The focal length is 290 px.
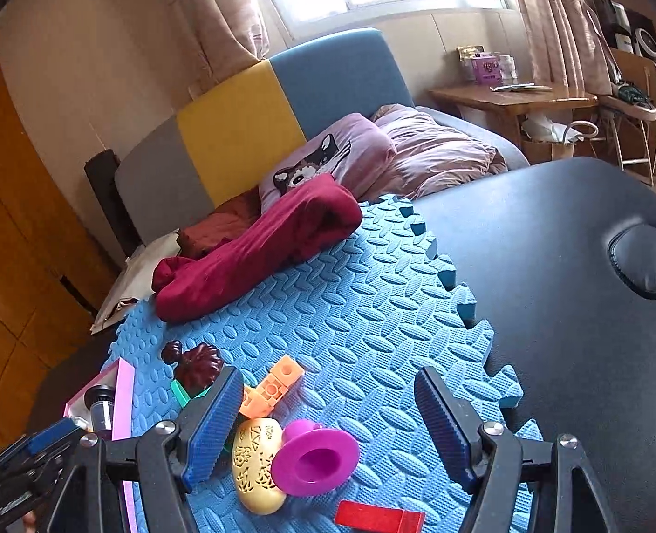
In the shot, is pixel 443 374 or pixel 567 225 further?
pixel 567 225

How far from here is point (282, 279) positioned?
347 mm

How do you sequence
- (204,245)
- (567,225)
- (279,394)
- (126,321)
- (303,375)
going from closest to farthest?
(279,394) → (303,375) → (567,225) → (126,321) → (204,245)

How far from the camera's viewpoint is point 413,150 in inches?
20.03

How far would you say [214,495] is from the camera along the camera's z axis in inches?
6.40

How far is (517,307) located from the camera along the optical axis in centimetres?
20.5

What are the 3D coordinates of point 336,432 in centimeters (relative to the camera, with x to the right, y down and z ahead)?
(0.5, 9.4, 14.3)

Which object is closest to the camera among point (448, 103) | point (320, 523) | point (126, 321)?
point (320, 523)

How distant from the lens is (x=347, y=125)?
669 mm

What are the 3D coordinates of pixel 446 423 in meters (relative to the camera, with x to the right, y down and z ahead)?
(0.038, 0.049, 0.076)

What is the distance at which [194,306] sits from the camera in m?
0.34

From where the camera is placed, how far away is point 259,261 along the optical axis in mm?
335

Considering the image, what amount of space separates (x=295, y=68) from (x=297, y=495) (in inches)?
38.76

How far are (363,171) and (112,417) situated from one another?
55.9 cm

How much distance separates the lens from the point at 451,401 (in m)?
0.08

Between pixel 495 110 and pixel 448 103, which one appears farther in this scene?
pixel 448 103

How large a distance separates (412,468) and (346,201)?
265 millimetres

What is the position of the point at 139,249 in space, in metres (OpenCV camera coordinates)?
(-0.746, -0.082, 0.957)

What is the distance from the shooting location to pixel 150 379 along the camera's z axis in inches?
11.83

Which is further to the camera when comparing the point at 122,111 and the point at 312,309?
the point at 122,111

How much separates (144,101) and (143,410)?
1226 millimetres

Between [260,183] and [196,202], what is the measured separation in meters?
0.26

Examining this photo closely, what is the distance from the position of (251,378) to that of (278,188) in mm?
585
